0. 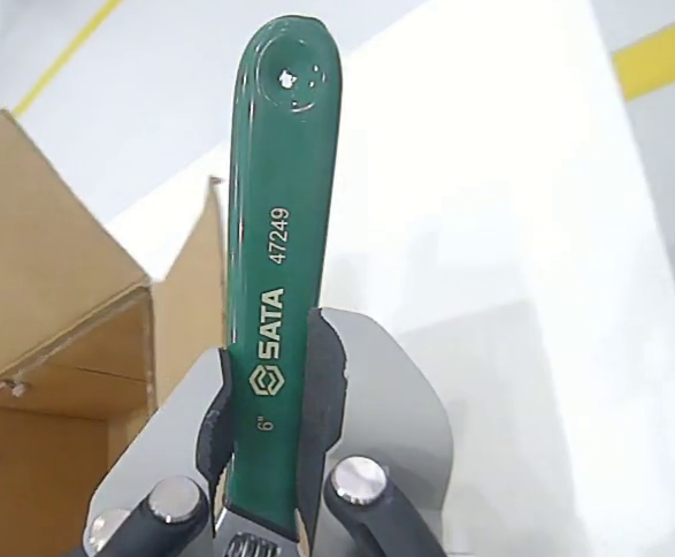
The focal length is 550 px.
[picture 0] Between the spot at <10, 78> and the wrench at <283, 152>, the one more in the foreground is the wrench at <283, 152>.
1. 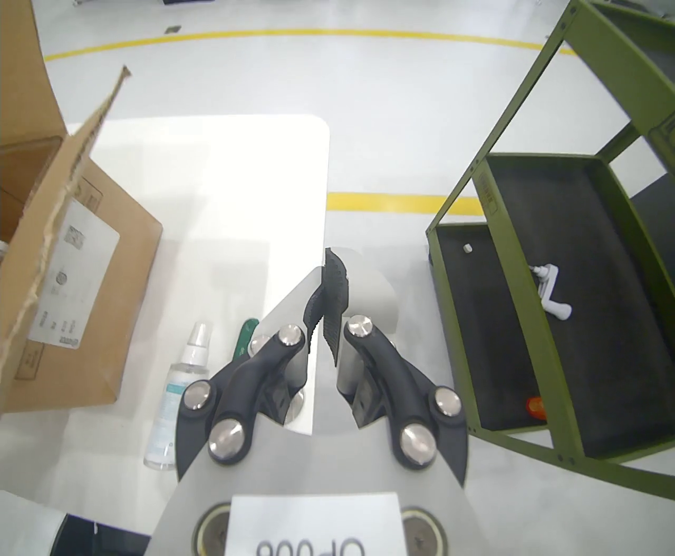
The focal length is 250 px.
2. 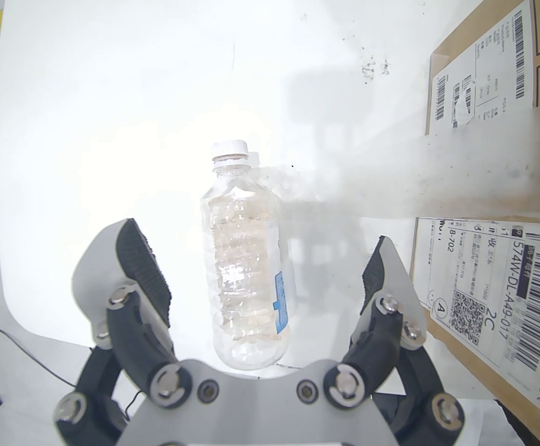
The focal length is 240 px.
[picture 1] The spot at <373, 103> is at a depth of 138 cm.
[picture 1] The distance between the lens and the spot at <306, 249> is 34 cm.
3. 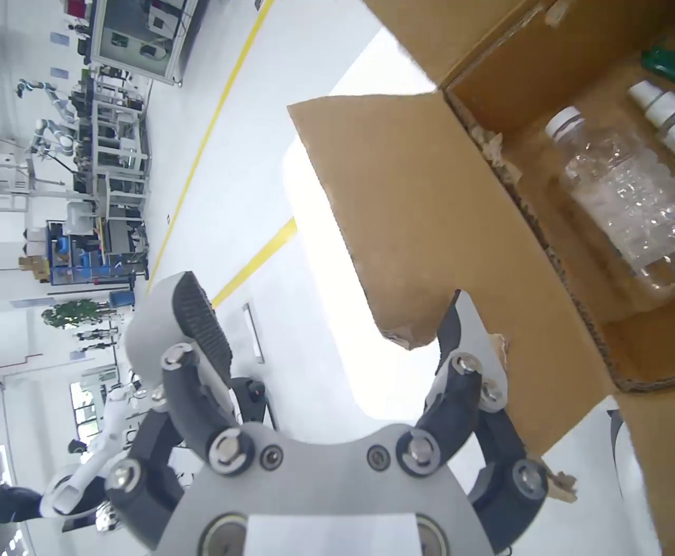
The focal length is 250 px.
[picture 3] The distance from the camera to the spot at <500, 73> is 18 cm.
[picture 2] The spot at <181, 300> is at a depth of 24 cm.
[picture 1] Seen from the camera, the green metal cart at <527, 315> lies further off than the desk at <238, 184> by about 8 cm.
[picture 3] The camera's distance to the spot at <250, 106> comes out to 174 cm.
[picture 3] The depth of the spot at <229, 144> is 199 cm.
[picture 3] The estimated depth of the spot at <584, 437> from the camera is 36 cm.
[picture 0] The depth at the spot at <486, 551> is 32 cm.
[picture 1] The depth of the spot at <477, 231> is 88 cm.
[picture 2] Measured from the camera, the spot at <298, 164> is 22 cm away.
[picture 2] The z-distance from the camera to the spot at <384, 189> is 22 cm.
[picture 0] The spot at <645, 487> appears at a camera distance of 28 cm.
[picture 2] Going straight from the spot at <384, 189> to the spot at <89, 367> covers 23 cm.
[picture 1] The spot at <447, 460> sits 6 cm from the camera.
